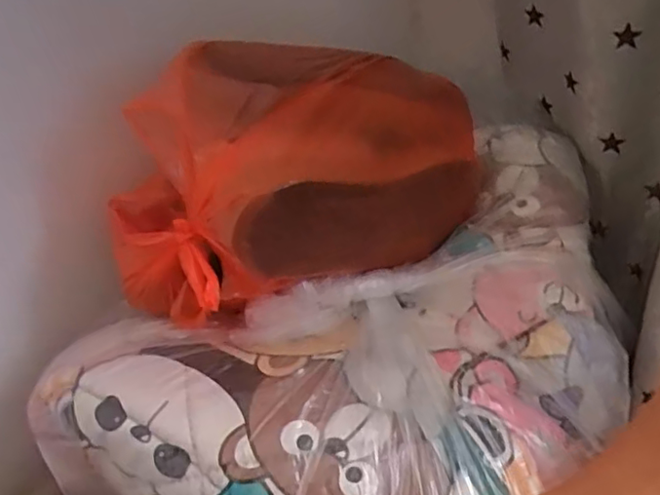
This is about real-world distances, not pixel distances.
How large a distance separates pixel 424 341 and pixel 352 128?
0.513 ft

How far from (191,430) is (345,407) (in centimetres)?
9.5

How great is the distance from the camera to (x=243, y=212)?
0.351 metres

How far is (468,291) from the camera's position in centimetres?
43.6

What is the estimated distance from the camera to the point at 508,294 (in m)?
0.430

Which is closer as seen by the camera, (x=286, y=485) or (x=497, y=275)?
(x=286, y=485)

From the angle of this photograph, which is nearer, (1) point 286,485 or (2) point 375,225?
(1) point 286,485

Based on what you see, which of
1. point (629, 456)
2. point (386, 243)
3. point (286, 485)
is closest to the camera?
point (629, 456)

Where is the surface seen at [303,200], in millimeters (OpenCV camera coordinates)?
(-16, -29, 364)

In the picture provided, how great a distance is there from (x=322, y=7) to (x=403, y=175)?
0.304m

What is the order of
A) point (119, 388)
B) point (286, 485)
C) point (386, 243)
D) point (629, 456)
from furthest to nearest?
point (386, 243) → point (119, 388) → point (286, 485) → point (629, 456)

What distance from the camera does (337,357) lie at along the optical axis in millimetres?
407

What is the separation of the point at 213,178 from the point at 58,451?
0.226 meters

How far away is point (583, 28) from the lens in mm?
496

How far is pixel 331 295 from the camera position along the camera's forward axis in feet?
1.423

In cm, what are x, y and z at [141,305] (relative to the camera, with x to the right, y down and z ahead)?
(-14.2, 4.4, 45.1)

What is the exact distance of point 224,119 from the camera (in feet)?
1.276

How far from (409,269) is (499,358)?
0.095m

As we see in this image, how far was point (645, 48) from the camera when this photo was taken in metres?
0.482

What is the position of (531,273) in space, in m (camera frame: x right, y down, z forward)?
(0.146, 0.019, 0.440)

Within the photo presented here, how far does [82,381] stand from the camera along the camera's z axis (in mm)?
400

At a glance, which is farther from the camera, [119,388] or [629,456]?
[119,388]

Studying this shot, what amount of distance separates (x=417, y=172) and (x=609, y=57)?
0.201 m
